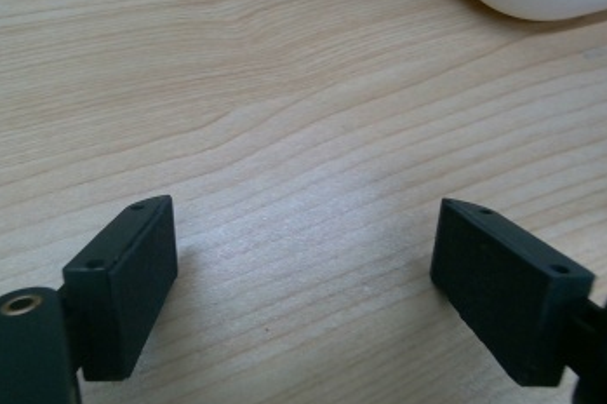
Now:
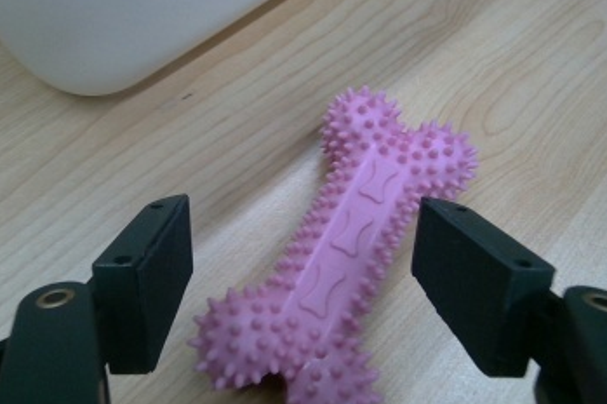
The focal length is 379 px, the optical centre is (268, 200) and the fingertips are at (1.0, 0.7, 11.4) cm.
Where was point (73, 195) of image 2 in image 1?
[489, 106]
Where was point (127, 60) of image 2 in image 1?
out of view
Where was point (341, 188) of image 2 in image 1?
out of view
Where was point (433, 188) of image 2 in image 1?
out of view
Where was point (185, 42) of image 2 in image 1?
out of view
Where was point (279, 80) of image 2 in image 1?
out of view
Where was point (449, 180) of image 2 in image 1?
out of view
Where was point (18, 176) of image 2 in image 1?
[424, 70]
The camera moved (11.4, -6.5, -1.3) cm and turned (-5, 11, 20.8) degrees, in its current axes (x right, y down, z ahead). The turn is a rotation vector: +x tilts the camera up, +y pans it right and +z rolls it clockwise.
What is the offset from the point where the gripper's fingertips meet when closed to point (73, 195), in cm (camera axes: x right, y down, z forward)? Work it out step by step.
Match in image 1: (489, 106)
Lens distortion: small
With the camera's turn undone = (489, 106) rotated by (5, -11, -20.8) degrees = (357, 22)
Shift in x = 357 − 73 = 284 px
Pixels from centre = 357 − 268 = 89 px
Depth = (focal length × move right − pixels from centre × move ahead) / shift = (379 × 11.4 − 89 × (-1.3)) / 284 = (4320.6 − (-115.7)) / 284 = 4436.3 / 284 = 15.6 cm
Right of the camera = (x − centre x) × depth / focal length = (73 − 268) × 15.6 / 379 = -8.0 cm
Down from the camera = (y − centre y) × depth / focal length = (195 − 200) × 15.6 / 379 = -0.2 cm
From the fingertips = (right, down, depth) − fingertips = (-8.0, -0.2, 15.6) − (1.0, 0.7, 11.4) = (-9.0, -0.9, 4.2) cm
If I closed now, would that point be between the fingertips? no
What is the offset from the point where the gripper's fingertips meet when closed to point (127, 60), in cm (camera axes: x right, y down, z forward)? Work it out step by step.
Match in image 1: out of view, so can't triangulate
Depth ≈ 15.6 cm
Right of the camera = (x − centre x) × depth / focal length = (127 − 268) × 15.6 / 379 = -5.8 cm
Down from the camera = (y − centre y) × depth / focal length = (60 − 200) × 15.6 / 379 = -5.8 cm
From the fingertips = (right, down, depth) − fingertips = (-5.8, -5.8, 15.6) − (1.0, 0.7, 11.4) = (-6.8, -6.5, 4.2) cm
If I closed now, would that point be between the fingertips? no
